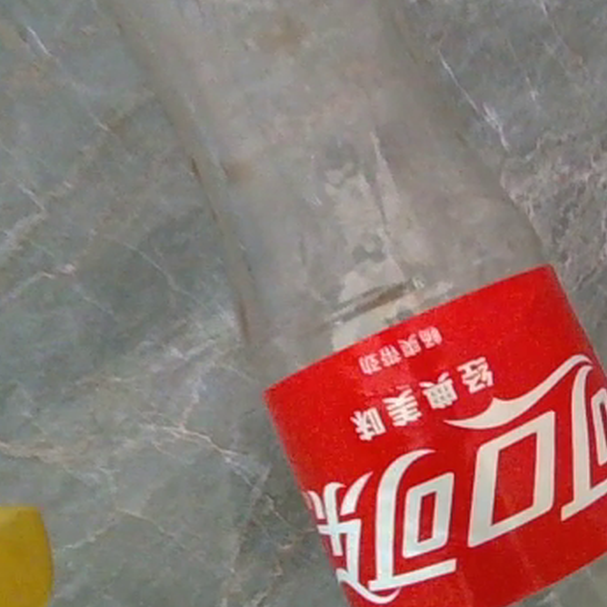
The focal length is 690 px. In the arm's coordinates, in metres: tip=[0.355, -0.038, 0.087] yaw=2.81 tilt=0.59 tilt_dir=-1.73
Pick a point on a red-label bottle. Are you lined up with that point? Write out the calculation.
Red-label bottle: at (461, 470)
Where the gripper would land: (400, 518)
Offset right in the image ~ 0.009 m
Offset up in the image ~ 0.007 m
Image right, in the arm's axes = (cos(yaw), sin(yaw)) = (cos(2.81), sin(2.81)) = (-0.946, 0.326)
Image up, in the arm's axes = (-sin(yaw), cos(yaw)) = (-0.326, -0.946)
Move = offset right * image right + offset up * image up = 0.009 * (-0.946, 0.326) + 0.007 * (-0.326, -0.946) = (-0.011, -0.004) m
New position = tip + move = (0.355, -0.038) + (-0.011, -0.004) = (0.344, -0.042) m
Distance to move = sqrt((-0.011)**2 + (-0.004)**2) = 0.012 m
Lined up (within 0.02 m)? 0.012 < 0.02, so yes
